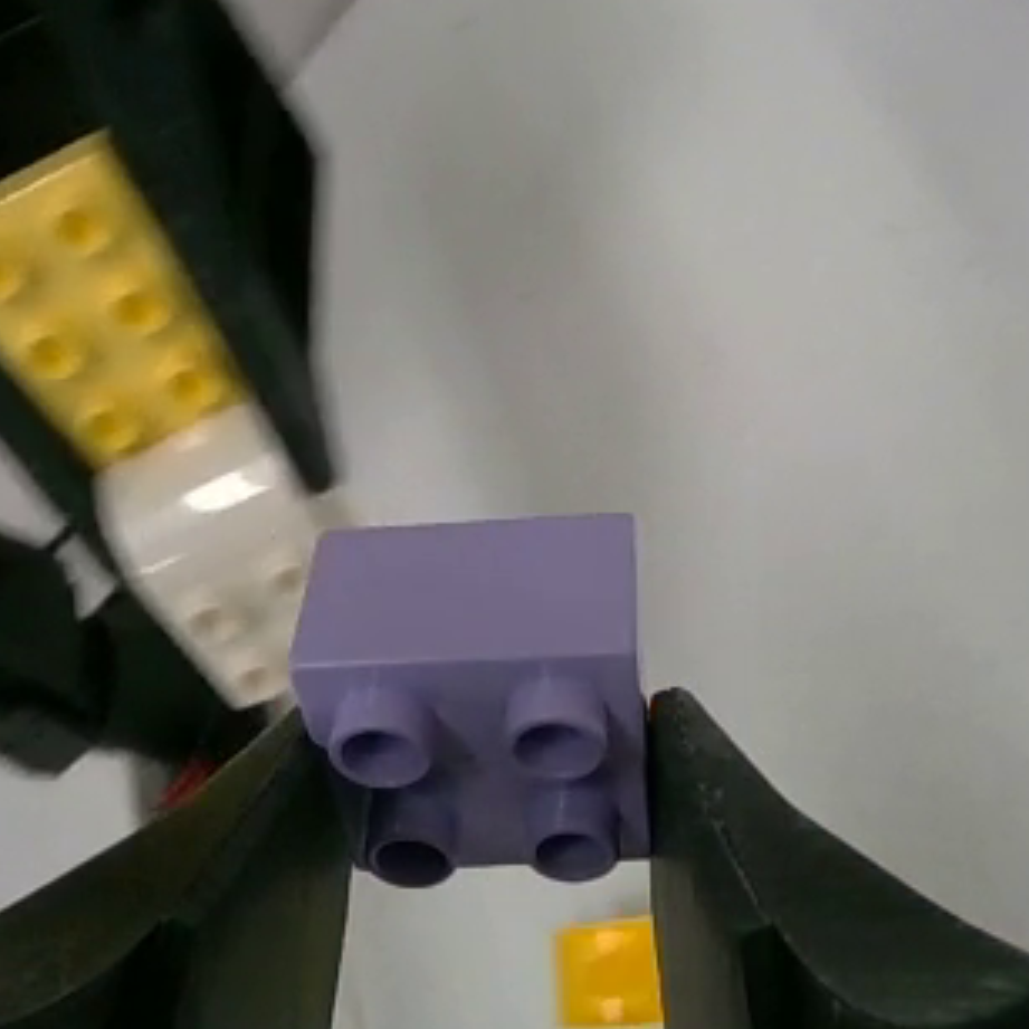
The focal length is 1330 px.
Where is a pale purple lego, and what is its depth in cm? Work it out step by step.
Position in the image: (464, 655)
Edge pixels: (301, 713), (643, 694)
Size in pixels = sqrt((643 - 301)**2 + (713 - 694)**2) = 343 px
Real size ~ 3.2 cm
Depth = focal length * real size / size in pixels = 1330 * 3.2 / 343 = 12.4 cm
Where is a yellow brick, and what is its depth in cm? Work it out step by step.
Position in the image: (55, 263)
Edge pixels: (4, 182), (148, 443)
Size in pixels = sqrt((148 - 4)**2 + (443 - 182)**2) = 298 px
Real size ~ 4.6 cm
Depth = focal length * real size / size in pixels = 1330 * 4.6 / 298 = 20.5 cm
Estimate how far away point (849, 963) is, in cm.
7.4
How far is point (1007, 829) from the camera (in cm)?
33.9
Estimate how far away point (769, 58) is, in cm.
45.1
